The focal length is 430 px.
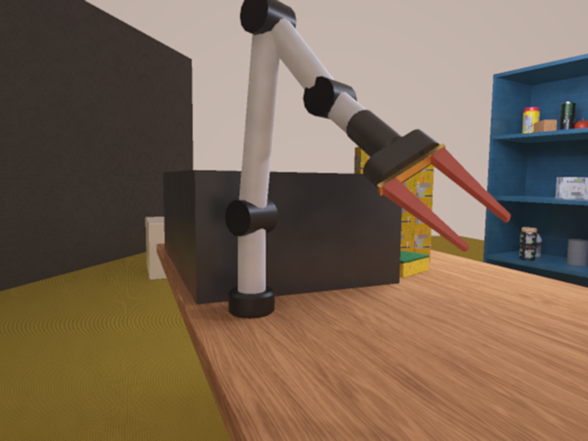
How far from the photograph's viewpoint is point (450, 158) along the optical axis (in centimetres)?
49.7

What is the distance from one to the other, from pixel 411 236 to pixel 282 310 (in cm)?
51.6

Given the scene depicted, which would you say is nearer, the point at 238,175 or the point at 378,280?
the point at 238,175

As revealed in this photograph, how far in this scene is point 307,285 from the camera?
78.0 cm

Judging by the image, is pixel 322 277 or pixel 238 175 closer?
pixel 238 175

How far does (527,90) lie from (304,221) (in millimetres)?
1720

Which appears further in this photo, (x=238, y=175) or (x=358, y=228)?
(x=358, y=228)

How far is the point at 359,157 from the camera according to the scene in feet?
3.427

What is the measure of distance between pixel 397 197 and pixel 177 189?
56.7 cm

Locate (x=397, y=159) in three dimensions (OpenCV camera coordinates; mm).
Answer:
(122, -72, 499)

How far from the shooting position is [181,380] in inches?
74.88

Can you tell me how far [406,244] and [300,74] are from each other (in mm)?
612

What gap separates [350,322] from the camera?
624 millimetres

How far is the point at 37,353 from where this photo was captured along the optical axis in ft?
7.257

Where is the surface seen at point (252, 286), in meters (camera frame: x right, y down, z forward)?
(-0.062, 0.099, 0.648)

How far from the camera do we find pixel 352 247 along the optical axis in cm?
80.7

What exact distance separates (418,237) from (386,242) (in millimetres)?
281

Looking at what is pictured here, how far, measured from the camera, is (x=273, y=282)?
0.756 metres

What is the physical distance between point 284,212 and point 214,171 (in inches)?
5.48

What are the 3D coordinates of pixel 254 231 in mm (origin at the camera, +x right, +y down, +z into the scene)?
(-58, 17, 640)

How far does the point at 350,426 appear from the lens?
36.0cm
